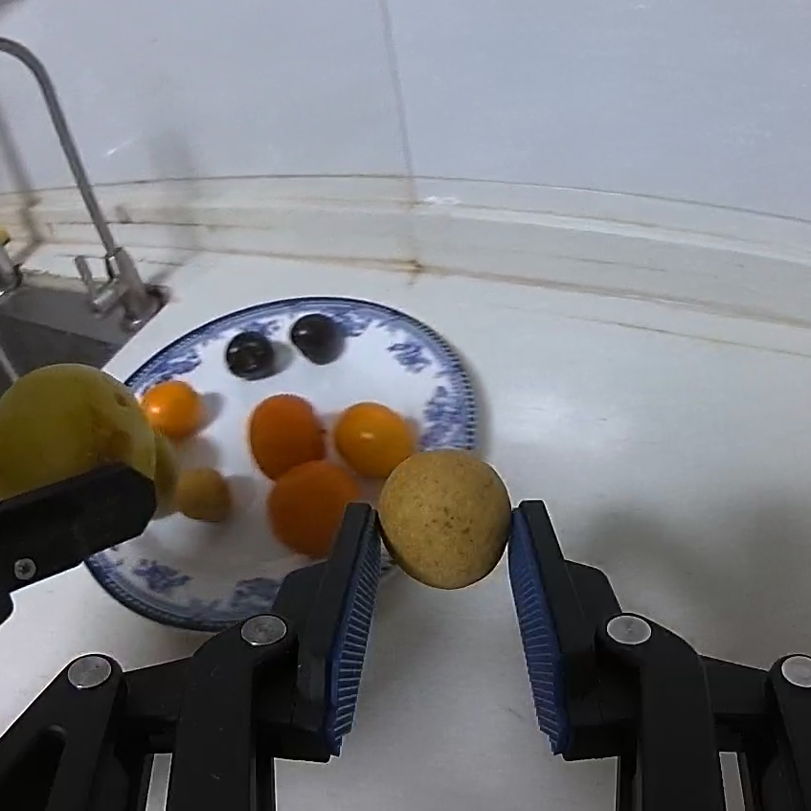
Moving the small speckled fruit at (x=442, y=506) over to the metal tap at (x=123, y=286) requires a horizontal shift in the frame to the left.
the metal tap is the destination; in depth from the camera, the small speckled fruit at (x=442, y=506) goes farther
